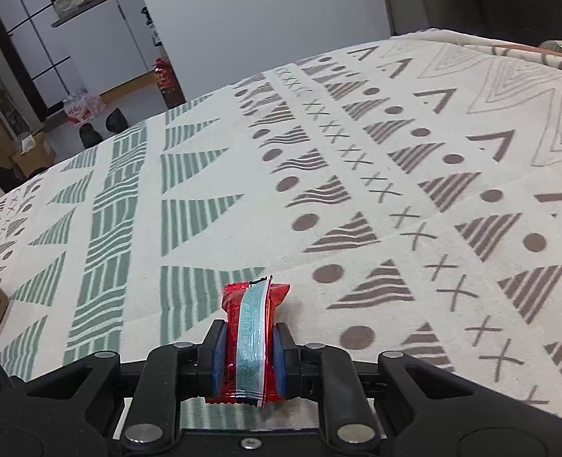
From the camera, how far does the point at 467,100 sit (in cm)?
28.4

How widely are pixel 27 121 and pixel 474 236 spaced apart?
11.279ft

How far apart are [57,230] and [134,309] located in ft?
0.617

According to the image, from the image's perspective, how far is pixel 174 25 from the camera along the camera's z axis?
1.142m

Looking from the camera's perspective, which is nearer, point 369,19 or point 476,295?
point 476,295

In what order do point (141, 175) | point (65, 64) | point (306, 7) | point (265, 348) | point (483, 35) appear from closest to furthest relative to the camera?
point (265, 348) → point (141, 175) → point (483, 35) → point (306, 7) → point (65, 64)

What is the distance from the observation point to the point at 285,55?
131.8 cm

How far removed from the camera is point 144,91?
216.9cm

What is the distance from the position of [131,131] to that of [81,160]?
0.288 ft

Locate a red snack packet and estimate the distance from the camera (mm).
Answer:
[253,335], 127 mm

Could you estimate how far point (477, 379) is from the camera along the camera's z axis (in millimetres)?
134

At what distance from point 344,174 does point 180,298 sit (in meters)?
0.147

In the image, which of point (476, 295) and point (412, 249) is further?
point (412, 249)

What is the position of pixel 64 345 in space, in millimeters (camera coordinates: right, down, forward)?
(-151, 82, 212)

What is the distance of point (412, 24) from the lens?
3.771 feet

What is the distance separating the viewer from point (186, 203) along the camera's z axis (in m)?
0.295

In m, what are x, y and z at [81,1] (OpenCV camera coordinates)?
(-1.333, -1.598, 1.847)

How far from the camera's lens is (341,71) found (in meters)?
0.396
